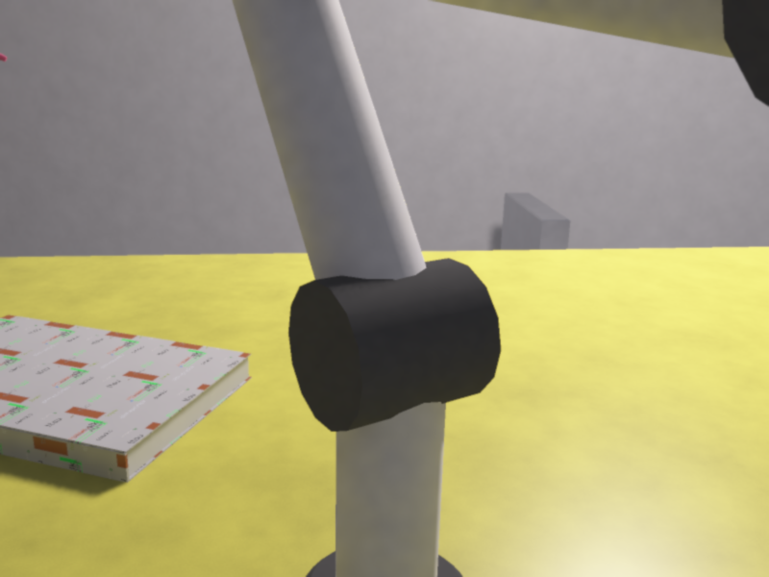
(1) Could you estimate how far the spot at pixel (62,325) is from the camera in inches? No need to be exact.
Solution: 26
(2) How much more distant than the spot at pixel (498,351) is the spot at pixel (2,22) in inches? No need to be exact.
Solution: 102
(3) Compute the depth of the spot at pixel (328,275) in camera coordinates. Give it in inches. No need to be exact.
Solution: 12
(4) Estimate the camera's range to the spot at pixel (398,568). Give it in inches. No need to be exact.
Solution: 12
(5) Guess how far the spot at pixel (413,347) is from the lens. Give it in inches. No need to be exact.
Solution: 11
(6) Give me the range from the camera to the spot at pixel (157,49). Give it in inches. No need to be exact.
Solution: 113
